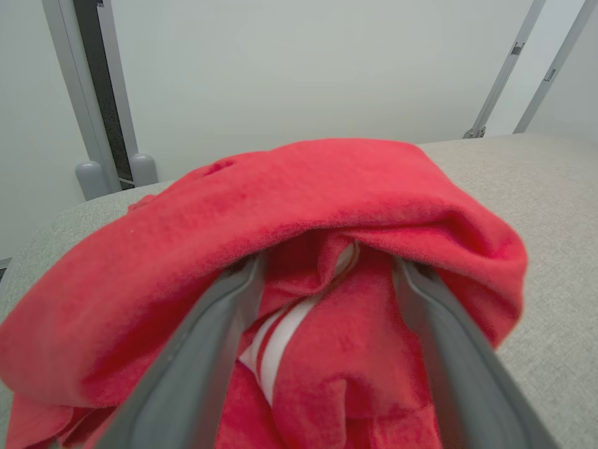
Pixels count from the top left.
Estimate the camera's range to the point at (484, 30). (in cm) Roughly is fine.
approximately 75 cm
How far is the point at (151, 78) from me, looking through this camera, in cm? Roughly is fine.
approximately 51 cm
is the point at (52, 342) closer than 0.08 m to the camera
nope
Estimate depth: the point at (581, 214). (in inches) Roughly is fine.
approximately 13 in
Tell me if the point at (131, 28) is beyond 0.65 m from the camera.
nope
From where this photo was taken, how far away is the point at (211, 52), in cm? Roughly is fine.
approximately 52 cm
